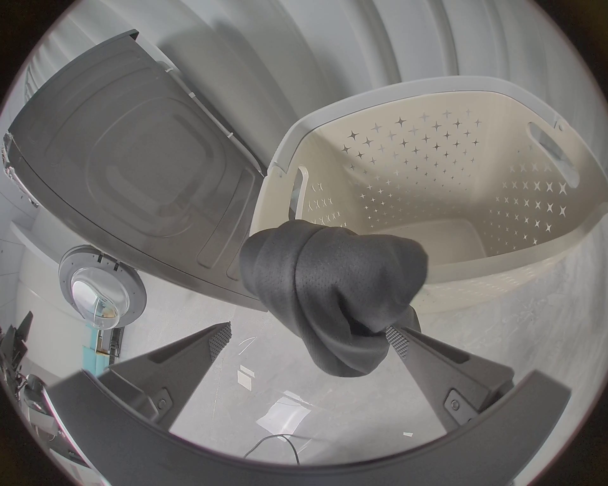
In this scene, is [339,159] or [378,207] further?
[378,207]

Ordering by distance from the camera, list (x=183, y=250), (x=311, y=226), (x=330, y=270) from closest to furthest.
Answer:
1. (x=330, y=270)
2. (x=311, y=226)
3. (x=183, y=250)

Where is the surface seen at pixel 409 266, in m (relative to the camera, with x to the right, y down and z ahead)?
(0.046, 0.010, 0.065)

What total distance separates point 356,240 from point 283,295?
44 millimetres

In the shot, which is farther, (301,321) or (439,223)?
(439,223)

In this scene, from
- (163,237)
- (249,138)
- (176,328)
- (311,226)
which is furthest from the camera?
(176,328)

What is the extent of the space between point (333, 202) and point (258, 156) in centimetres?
40.2

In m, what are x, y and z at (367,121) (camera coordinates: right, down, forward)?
(0.097, -0.188, 0.209)

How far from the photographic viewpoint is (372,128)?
21.8 cm

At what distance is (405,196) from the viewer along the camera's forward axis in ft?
1.075

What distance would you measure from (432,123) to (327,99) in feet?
1.146

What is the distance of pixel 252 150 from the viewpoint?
20.46 inches

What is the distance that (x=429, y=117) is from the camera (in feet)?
0.576

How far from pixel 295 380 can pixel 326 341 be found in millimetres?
417

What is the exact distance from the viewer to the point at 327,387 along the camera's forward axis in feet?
1.037

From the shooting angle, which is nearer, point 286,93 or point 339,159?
point 339,159

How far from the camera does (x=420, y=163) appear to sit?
249mm

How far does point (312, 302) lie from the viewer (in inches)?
2.87

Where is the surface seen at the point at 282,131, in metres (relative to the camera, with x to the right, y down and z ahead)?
(-0.082, -0.406, 0.524)

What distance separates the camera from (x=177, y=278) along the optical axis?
26.8cm

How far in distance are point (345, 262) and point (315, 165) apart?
223mm

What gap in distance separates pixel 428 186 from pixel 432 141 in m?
0.108

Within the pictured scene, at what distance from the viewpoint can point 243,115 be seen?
0.432 m
